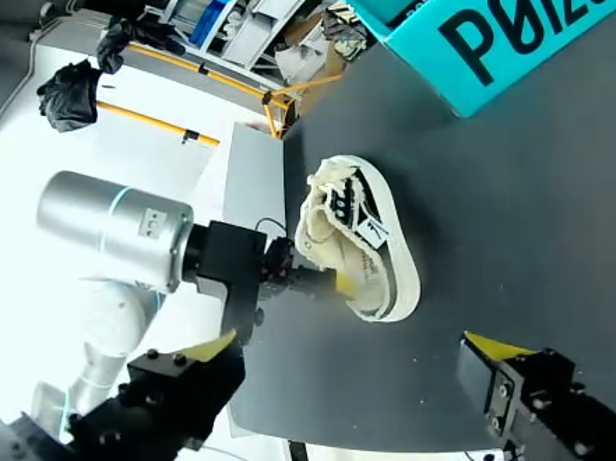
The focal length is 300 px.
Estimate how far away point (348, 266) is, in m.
0.34
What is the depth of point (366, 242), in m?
0.33
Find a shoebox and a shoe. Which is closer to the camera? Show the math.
Shoebox: at (432, 2), depth ≈ 19.1 cm
Shoe: at (348, 232), depth ≈ 32.4 cm
Compare the depths: 19.1 < 32.4
Closer: shoebox
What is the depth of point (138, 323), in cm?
24.4
